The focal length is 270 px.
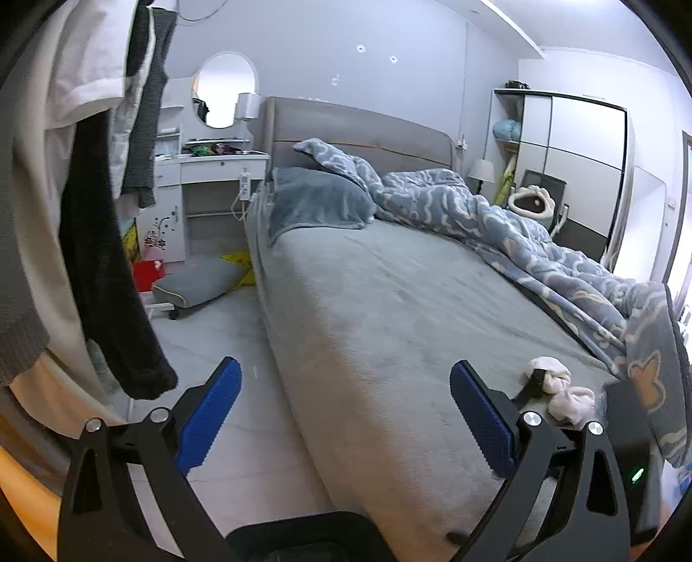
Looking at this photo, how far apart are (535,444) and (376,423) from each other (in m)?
0.278

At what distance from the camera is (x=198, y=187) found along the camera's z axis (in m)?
1.366

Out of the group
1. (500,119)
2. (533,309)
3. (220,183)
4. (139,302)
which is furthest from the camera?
(500,119)

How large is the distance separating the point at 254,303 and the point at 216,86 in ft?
4.556

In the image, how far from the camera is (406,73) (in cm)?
158.5

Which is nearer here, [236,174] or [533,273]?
[533,273]

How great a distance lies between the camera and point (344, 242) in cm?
77.2

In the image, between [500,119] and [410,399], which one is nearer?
[410,399]

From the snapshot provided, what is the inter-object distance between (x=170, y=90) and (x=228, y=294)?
134.5 centimetres

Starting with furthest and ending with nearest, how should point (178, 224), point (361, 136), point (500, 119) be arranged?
1. point (500, 119)
2. point (361, 136)
3. point (178, 224)

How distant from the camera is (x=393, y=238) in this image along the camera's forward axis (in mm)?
880

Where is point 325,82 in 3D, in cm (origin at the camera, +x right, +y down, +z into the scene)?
(-13.2, -140.5, 143.8)

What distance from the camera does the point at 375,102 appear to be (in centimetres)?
162.8

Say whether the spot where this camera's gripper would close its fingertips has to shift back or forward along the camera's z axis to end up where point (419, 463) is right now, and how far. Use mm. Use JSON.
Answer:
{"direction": "forward", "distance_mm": 102}

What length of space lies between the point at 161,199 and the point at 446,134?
7.196ft

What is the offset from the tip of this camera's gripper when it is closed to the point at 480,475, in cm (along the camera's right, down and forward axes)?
(14.1, 16.1, 6.4)

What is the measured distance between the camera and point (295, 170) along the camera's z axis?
1183mm

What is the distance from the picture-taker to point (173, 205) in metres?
1.176

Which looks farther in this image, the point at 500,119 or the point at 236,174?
the point at 500,119

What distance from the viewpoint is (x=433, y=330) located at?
42.1 centimetres

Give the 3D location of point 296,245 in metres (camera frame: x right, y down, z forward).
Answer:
(-0.140, -0.119, 0.759)

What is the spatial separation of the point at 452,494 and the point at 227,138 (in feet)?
5.957

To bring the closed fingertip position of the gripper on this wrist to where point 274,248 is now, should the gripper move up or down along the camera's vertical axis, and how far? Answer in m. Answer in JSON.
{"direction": "up", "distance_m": 0.161}

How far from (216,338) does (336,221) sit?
65.0cm

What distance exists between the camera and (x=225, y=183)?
4.684 ft

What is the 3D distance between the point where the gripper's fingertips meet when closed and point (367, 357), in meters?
0.255

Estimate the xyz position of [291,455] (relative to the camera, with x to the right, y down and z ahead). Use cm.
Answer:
(-13.9, 44.5, 59.0)
